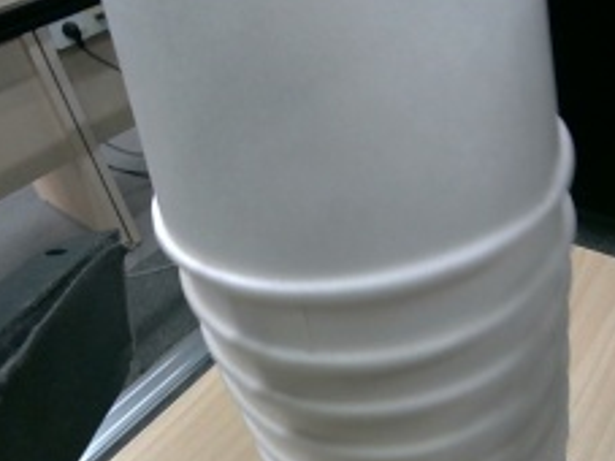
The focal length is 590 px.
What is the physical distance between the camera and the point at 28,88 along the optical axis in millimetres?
1395

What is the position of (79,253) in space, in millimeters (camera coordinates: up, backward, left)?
(-3, -86, 32)

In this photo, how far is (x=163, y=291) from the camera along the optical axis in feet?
5.072

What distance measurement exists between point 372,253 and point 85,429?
0.153 ft

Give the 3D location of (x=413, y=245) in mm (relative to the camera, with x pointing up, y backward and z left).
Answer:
(-2, -74, -13)

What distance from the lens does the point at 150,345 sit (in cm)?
140.1

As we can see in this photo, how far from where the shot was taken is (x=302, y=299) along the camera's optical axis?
0.076 metres

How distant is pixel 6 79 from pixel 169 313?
65.3 cm

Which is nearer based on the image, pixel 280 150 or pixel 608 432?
pixel 280 150

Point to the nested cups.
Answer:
[391, 399]

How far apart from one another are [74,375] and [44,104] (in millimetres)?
1513

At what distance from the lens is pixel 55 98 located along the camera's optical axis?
1.434 m

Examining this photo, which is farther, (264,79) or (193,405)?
(193,405)

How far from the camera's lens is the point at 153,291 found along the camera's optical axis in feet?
5.103

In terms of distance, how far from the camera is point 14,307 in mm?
73

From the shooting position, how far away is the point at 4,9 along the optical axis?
86.8cm

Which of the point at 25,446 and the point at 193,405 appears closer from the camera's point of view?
the point at 25,446

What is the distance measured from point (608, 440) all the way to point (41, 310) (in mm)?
360
